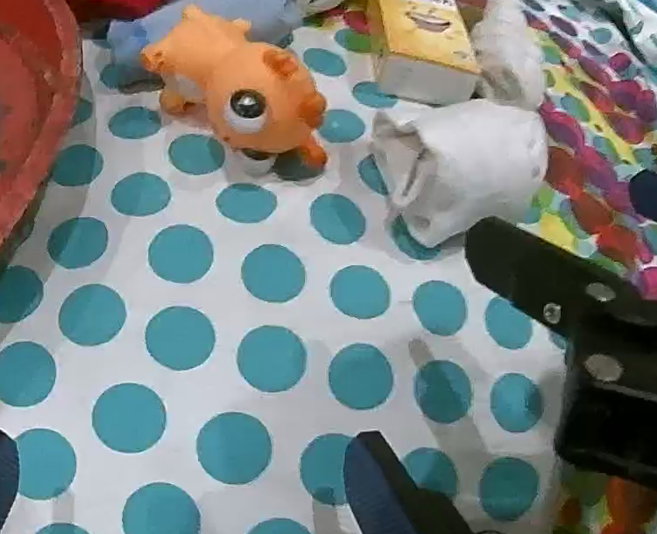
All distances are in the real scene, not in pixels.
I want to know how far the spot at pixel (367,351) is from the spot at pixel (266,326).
About 1.5 inches
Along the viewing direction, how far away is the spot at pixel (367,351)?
About 7.6 inches
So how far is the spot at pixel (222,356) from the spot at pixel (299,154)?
About 3.8 inches
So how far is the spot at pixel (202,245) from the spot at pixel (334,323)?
About 2.3 inches
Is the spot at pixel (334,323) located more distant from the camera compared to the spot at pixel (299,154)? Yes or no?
No
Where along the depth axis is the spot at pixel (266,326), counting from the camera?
About 7.5 inches
